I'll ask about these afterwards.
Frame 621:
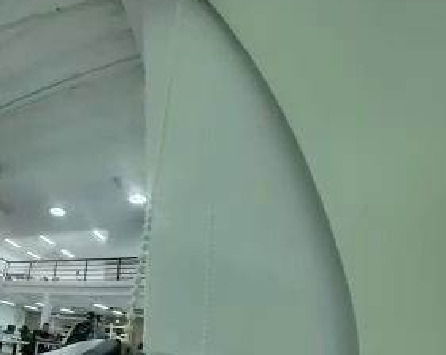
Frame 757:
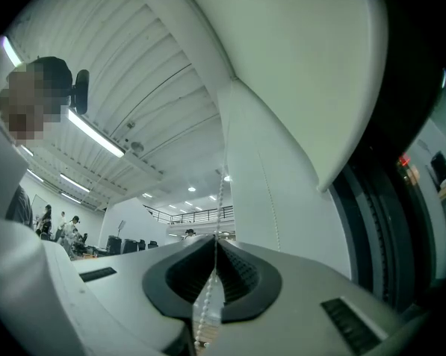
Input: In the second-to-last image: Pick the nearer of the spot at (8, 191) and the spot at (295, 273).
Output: spot at (295, 273)
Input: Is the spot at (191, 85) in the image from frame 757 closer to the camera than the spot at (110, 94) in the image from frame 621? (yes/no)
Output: Yes
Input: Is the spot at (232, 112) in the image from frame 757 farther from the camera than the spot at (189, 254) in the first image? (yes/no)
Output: Yes
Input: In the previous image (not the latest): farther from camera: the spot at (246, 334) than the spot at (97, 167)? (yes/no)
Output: No
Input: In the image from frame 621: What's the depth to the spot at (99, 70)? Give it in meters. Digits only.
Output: 1.25
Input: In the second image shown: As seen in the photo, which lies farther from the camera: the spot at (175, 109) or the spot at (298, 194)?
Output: spot at (175, 109)
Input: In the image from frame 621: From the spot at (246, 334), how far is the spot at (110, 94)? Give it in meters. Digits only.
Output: 1.54
